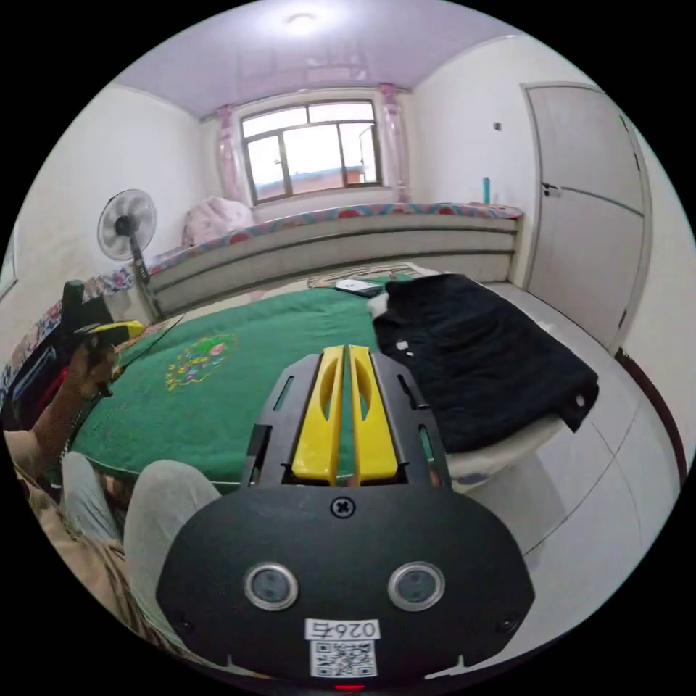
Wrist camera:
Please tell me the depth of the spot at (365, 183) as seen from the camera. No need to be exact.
8 feet.
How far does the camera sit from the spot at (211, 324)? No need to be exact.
2 feet.
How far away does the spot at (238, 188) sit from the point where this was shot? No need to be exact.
7 feet.
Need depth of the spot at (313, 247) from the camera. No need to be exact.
4 feet.
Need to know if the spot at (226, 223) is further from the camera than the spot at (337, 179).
No.
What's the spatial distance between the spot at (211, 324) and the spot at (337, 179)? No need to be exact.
10 feet.
